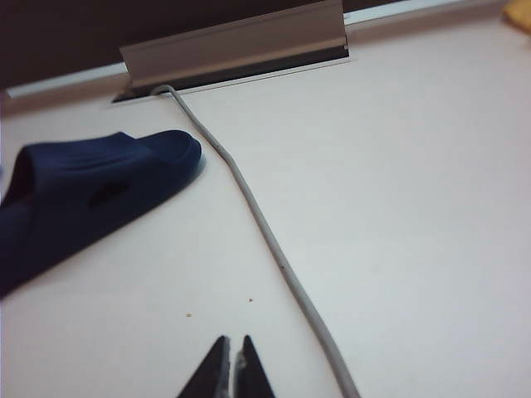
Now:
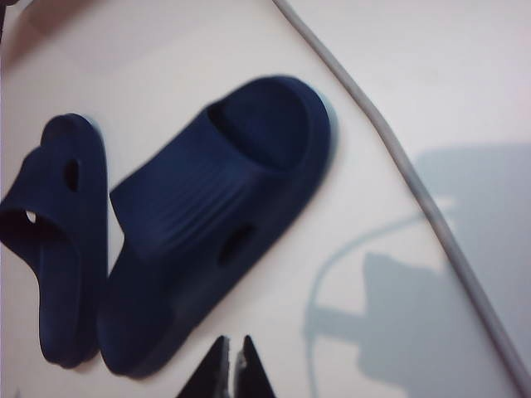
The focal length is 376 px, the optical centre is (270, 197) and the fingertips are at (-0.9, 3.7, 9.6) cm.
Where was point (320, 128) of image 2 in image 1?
[194, 149]
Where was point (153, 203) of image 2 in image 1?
[59, 151]
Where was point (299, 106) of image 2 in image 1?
[185, 139]
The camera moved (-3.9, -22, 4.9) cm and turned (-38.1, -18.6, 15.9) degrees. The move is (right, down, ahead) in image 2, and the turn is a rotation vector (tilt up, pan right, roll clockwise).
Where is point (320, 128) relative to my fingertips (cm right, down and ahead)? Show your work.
Match in image 1: (194, 149)
Lens distortion: small
With the camera's turn undone = (194, 149) rotated by (38.1, 18.6, -15.9) degrees = (257, -159)
Disparity in y = -159 - 128 = -287 px
Pixels from centre = -159 - 197 = -356 px
Depth = (focal length * move down - pixels from centre * move ahead) / disparity = (376 * (-22) - (-356) * 4.9) / (-287) = (-8272 - (-1744.4)) / (-287) = -6527.6 / (-287) = 22.7 cm
Right of the camera = (x - centre x) * depth / focal length = (320 - 270) * 22.7 / 376 = 3.0 cm
Down from the camera = (y - centre y) * depth / focal length = (128 - 197) * 22.7 / 376 = -4.2 cm
Offset = (right, down, depth) - fingertips = (3.0, -4.2, 22.7) - (-0.9, 3.7, 9.6) = (3.9, -7.9, 13.1) cm
Between the fingers? no
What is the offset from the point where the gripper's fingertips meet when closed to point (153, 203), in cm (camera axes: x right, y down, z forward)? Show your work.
Match in image 1: (59, 151)
Lens distortion: small
With the camera's turn undone = (59, 151) rotated by (38.1, 18.6, -15.9) degrees = (121, -79)
Disparity in y = -79 - 203 = -282 px
Pixels from centre = -79 - 197 = -276 px
Depth = (focal length * move down - pixels from centre * move ahead) / disparity = (376 * (-22) - (-276) * 4.9) / (-282) = (-8272 - (-1352.4)) / (-282) = -6919.6 / (-282) = 24.5 cm
Right of the camera = (x - centre x) * depth / focal length = (153 - 270) * 24.5 / 376 = -7.6 cm
Down from the camera = (y - centre y) * depth / focal length = (203 - 197) * 24.5 / 376 = 0.4 cm
Offset = (right, down, depth) - fingertips = (-7.6, 0.4, 24.5) - (-0.9, 3.7, 9.6) = (-6.7, -3.3, 14.9) cm
Between the fingers? no
